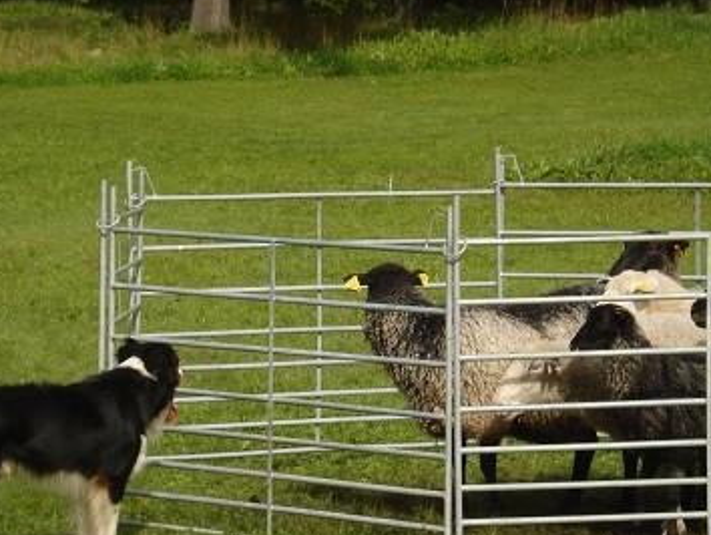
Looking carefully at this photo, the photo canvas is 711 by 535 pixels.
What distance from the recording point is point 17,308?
17.6 meters

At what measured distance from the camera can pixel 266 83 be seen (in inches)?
1337

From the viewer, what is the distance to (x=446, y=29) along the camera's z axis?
38498mm

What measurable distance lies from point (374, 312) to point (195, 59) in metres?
24.2

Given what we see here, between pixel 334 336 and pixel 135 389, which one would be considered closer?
pixel 135 389

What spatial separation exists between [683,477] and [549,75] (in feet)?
80.3

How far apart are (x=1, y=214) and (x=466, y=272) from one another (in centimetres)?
651

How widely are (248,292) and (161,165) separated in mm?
14798

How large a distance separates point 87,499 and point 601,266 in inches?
395

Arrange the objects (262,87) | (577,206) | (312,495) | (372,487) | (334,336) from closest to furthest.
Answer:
(372,487) < (312,495) < (334,336) < (577,206) < (262,87)

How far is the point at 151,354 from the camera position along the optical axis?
1014 cm

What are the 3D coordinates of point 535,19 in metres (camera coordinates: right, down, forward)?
(3.27, -4.52, 38.52)

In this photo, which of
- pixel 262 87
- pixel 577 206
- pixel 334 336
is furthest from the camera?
pixel 262 87

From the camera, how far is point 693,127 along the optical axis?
27.6 meters

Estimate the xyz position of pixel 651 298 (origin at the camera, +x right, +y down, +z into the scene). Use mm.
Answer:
(1410, 148, 10023)

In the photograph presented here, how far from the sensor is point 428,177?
24578 millimetres

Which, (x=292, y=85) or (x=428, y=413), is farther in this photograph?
(x=292, y=85)

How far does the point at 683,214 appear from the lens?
22159mm

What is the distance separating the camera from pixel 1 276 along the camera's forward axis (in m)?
19.2

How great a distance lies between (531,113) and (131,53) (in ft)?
29.2

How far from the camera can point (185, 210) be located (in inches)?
877

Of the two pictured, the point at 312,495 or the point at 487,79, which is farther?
the point at 487,79

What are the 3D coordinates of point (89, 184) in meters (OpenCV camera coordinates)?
(-3.13, -0.98, 24.92)
